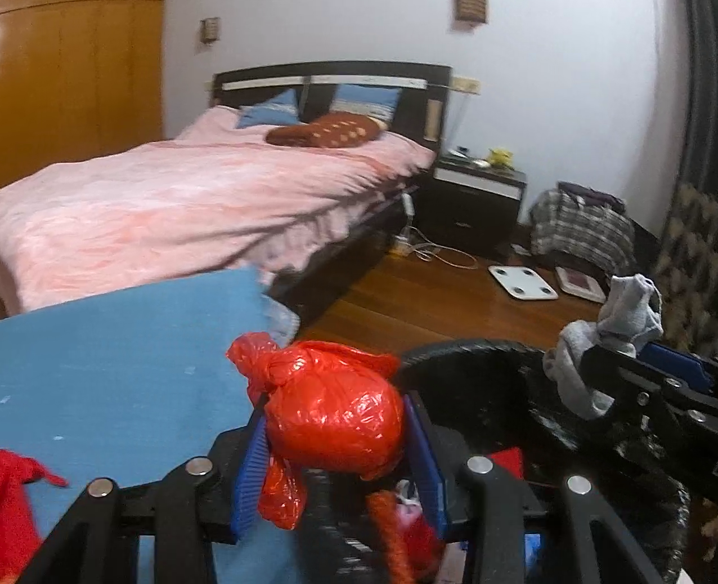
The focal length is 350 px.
20cm: is the spot at (219, 344) farther than that from the camera? (yes/no)
Yes
100cm: is the spot at (309, 24) farther than that from the camera? (yes/no)
Yes
100cm: is the spot at (629, 266) farther than that from the camera? (yes/no)
Yes
100cm: is the spot at (367, 134) farther than that from the camera? (yes/no)
Yes
4.1cm: is the spot at (336, 411) farther than that from the camera? (yes/no)
Yes
